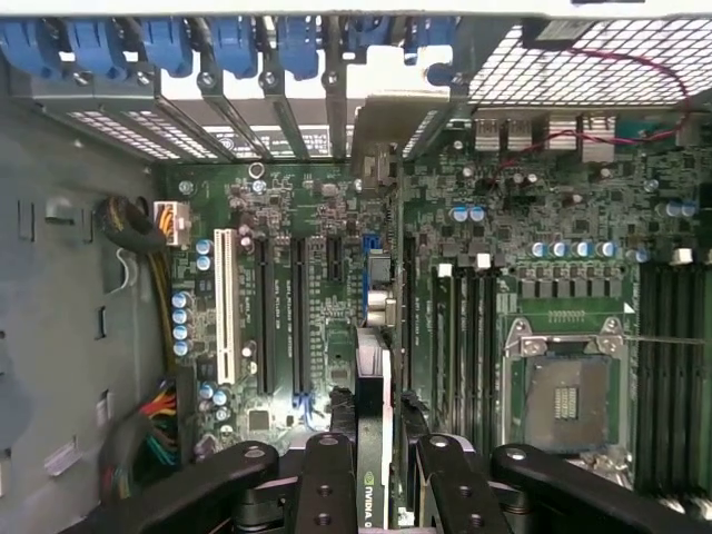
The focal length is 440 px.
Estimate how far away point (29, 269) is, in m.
0.150
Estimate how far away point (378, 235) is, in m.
0.254
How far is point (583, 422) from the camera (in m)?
0.259
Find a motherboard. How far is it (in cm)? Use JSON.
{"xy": [510, 267], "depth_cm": 25.5}
